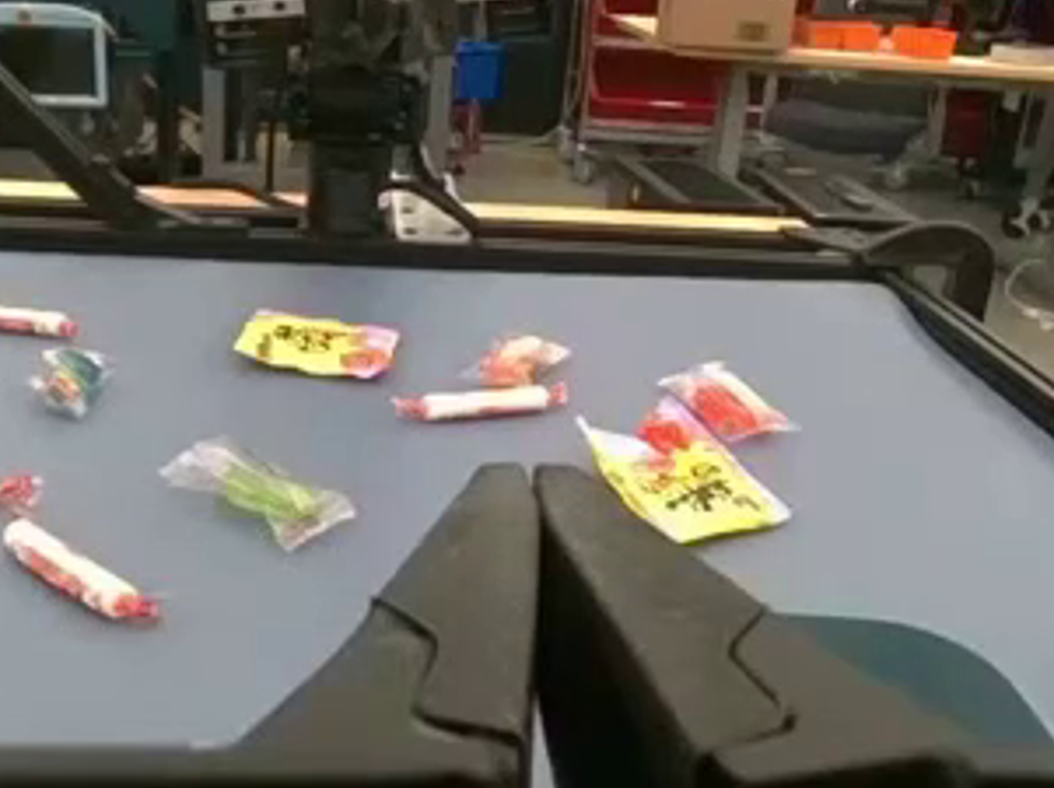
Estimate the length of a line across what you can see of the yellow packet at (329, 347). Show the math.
Physical size ~ 8.1 cm
Endpoints: (240, 336), (389, 356)
Size in the image = sqrt((389 - 240)**2 + (356 - 336)**2) = 150 px
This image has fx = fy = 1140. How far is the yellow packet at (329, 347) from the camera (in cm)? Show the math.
Depth = focal length * physical size / size in the image = 1140 * 8.1 / 150 = 61.6 cm
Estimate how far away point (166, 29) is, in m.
2.574
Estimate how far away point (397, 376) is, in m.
0.582
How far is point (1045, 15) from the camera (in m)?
4.137
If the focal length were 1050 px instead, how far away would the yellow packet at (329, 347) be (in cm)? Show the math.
Depth = focal length * physical size / size in the image = 1050 * 8.1 / 150 = 56.7 cm
